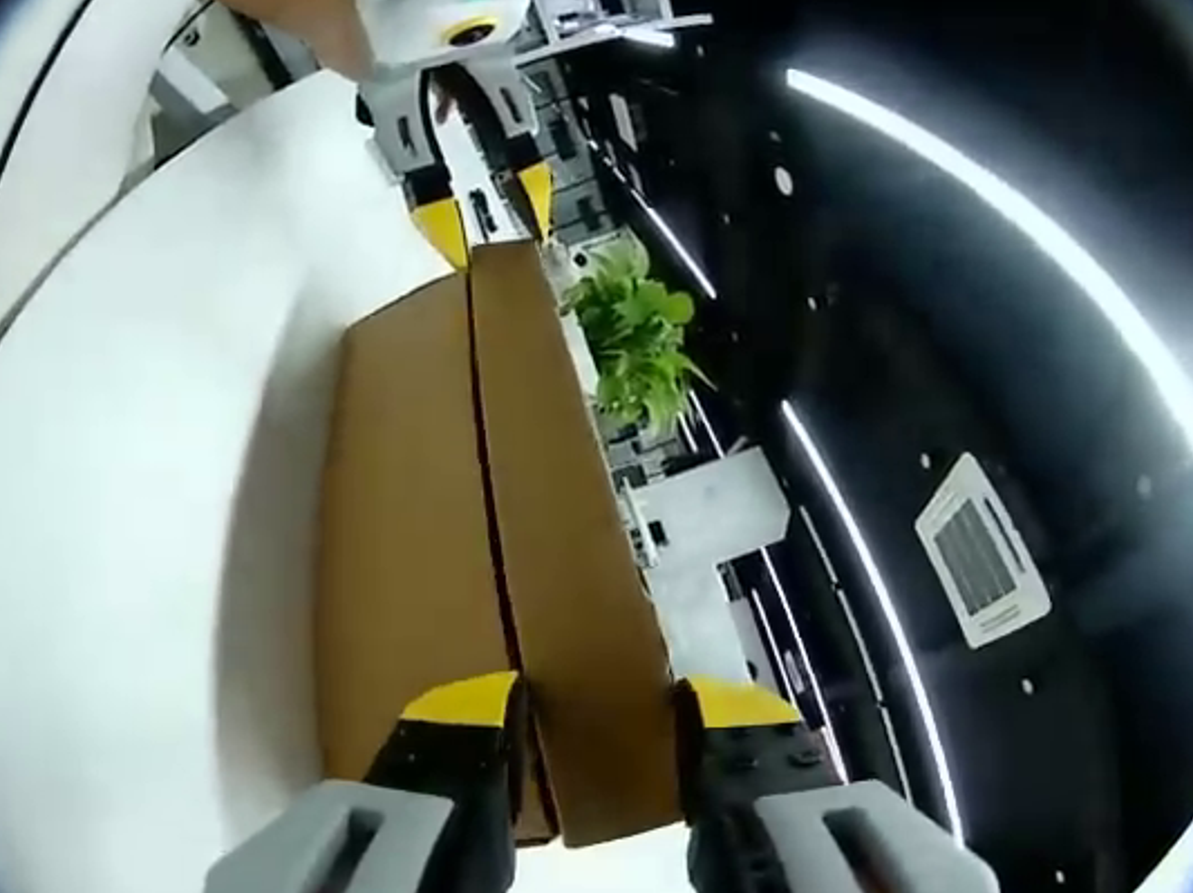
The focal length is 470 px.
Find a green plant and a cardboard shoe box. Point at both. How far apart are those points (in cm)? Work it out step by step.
Green plant: at (634, 318), depth ≈ 79.4 cm
Cardboard shoe box: at (475, 558), depth ≈ 15.2 cm
Difference across the image ≈ 32.0 cm
Depth difference = 79.4 - 15.2 = 64.2 cm
Straight-line distance = √(difference across the image² + depth difference²) = √(32.0² + 64.2²) = 71.7 cm
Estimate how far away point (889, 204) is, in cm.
188.9
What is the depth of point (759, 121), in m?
2.62
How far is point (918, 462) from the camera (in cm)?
250.3
